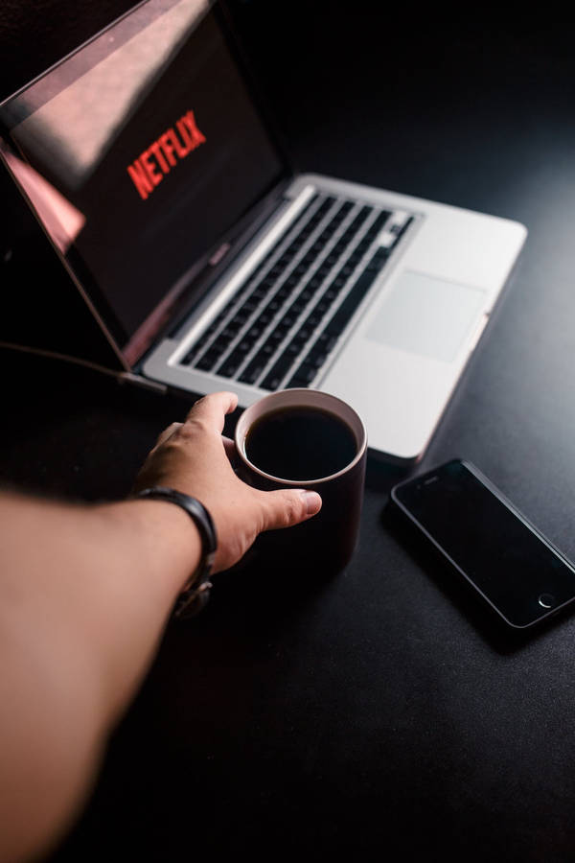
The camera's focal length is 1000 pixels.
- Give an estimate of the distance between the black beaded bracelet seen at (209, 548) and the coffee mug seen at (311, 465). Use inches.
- 4 in.
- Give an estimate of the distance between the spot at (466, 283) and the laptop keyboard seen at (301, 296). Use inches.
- 6 in.
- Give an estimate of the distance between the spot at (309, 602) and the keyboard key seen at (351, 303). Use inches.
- 11 in.
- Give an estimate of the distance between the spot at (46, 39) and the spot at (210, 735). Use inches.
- 22 in.
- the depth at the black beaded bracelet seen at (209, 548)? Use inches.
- 23 in.
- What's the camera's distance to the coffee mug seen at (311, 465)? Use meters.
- 0.66 m.
